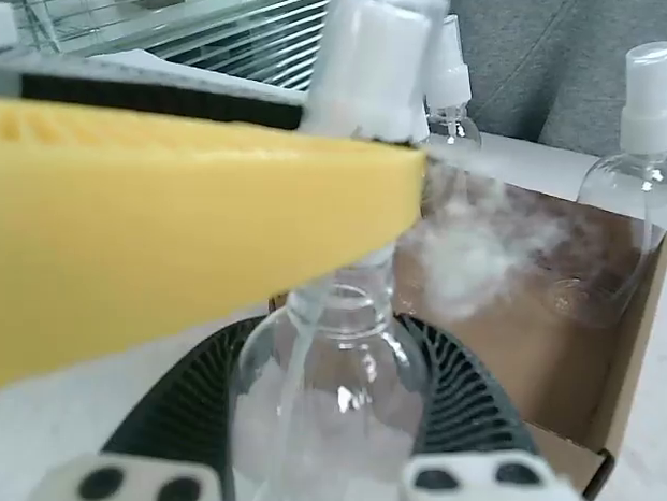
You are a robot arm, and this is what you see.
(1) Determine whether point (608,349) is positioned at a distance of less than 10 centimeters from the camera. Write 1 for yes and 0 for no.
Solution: 0
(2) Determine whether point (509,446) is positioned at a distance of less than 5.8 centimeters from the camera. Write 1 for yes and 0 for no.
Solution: 0
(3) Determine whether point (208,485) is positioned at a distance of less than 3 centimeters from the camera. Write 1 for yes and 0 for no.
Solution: 0
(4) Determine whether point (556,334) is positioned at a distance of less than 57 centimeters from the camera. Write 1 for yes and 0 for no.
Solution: 1
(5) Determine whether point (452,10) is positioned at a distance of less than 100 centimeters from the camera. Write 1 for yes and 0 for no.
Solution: 1
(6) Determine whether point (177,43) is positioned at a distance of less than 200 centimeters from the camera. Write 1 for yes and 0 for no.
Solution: 1
